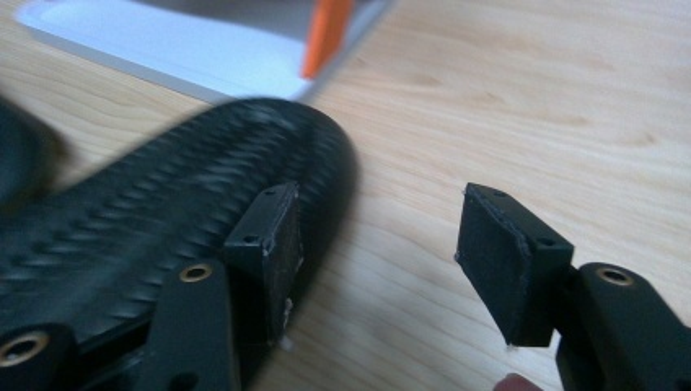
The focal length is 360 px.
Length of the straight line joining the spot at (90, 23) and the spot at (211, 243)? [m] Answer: about 0.257 metres
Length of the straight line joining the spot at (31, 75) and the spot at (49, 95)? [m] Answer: about 0.029 metres
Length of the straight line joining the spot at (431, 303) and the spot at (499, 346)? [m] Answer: about 0.028 metres
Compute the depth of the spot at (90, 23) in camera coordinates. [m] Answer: about 0.252 metres
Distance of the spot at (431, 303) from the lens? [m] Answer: about 0.138 metres
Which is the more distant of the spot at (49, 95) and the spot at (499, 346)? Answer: the spot at (49, 95)
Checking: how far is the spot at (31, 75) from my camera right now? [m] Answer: about 0.229 metres
